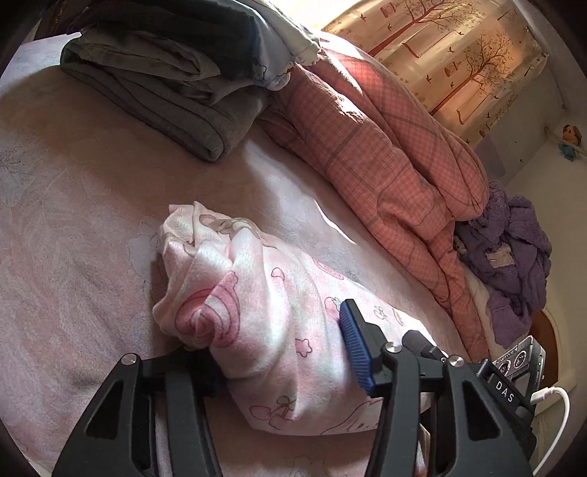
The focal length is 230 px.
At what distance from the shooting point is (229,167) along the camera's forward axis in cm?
20.7

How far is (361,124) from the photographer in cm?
31.1

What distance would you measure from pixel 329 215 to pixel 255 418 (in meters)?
0.257

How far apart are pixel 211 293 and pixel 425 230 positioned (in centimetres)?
46.1

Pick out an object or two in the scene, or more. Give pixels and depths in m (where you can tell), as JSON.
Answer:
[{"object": "pink cartoon-print pants", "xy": [257, 279], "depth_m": 0.088}, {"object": "pink bed sheet", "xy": [73, 220]}, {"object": "pink plaid quilt", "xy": [385, 146], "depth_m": 0.326}, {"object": "purple blanket", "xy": [514, 249]}]

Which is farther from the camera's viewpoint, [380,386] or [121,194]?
[121,194]

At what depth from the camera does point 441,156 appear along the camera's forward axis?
360 mm

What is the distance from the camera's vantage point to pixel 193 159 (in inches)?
6.95

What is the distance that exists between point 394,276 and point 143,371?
0.358 m

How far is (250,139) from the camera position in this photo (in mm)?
283

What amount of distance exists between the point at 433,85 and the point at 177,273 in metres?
1.395

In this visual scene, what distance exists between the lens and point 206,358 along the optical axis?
0.076 m

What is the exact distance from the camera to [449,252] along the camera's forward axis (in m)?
0.433

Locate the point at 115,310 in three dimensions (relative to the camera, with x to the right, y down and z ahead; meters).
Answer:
(-0.078, 0.029, 0.073)

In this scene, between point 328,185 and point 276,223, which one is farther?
point 328,185

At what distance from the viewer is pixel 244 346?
7.0 centimetres

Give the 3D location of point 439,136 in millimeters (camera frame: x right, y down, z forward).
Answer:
(302, -222, 350)

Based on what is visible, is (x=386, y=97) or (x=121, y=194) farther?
(x=386, y=97)
